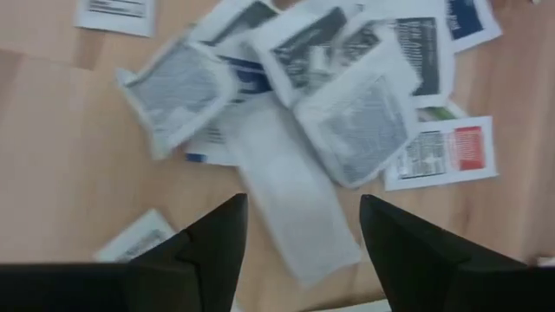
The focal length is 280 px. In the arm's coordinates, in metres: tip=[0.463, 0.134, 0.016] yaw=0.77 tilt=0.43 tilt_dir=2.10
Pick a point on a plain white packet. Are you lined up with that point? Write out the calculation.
Plain white packet: pixel (290, 185)
Spot straight below the gripper: (296, 199)
Offset right in the image ≈ -0.004 m
Offset up in the image ≈ 0.006 m
Image right, in the arm's axes = (cos(yaw), sin(yaw)) = (cos(0.77), sin(0.77)) = (0.718, 0.696)
Image up, in the arm's axes = (-sin(yaw), cos(yaw)) = (-0.696, 0.718)
Move = offset right × image right + offset up × image up = -0.004 × (0.718, 0.696) + 0.006 × (-0.696, 0.718) = (-0.007, 0.002) m
New position = tip + move = (0.463, 0.134) + (-0.007, 0.002) = (0.456, 0.136) m
Length of the move = √((-0.007)² + 0.002²) = 0.007 m
Lined up (within 0.02 m)? 0.007 < 0.02, so yes
